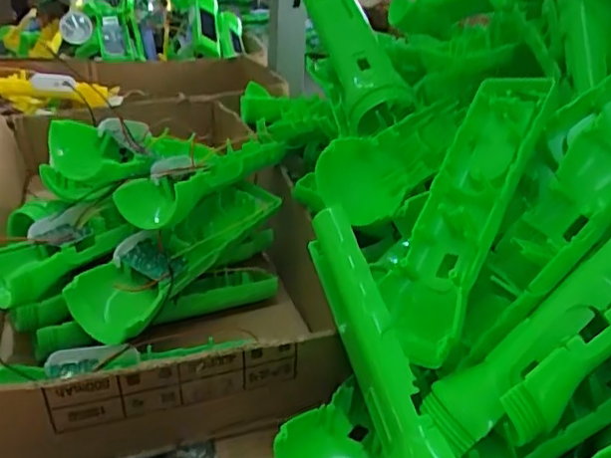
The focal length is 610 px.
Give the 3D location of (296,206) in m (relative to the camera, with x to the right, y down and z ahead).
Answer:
(-0.007, -0.017, 0.456)

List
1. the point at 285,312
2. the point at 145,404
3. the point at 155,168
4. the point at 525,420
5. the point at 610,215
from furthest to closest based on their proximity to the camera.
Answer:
the point at 285,312 → the point at 155,168 → the point at 145,404 → the point at 610,215 → the point at 525,420

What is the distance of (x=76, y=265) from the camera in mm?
365

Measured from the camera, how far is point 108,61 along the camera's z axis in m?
0.90

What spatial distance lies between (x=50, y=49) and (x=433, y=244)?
675 millimetres

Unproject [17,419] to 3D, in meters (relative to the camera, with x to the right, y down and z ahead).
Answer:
(-0.135, 0.090, 0.287)

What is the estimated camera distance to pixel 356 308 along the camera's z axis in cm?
30.1

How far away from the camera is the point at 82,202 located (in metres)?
0.40

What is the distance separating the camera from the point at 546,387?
0.25 metres

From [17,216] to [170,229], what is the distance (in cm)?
11.0

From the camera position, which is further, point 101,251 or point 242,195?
point 242,195

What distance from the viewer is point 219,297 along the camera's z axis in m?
0.42

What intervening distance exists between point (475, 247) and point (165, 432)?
187 millimetres

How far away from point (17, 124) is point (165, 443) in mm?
394

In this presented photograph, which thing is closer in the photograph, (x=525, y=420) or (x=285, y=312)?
(x=525, y=420)

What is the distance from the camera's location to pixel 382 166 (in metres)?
0.38

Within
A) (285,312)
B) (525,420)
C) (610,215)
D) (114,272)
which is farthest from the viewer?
(285,312)

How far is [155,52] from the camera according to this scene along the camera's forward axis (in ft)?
3.08

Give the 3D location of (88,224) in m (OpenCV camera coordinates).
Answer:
(-0.137, -0.003, 0.386)

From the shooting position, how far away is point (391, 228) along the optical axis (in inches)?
16.38

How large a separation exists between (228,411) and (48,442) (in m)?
0.09

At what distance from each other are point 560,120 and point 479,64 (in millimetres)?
115

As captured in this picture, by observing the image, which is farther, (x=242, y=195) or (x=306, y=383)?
(x=242, y=195)
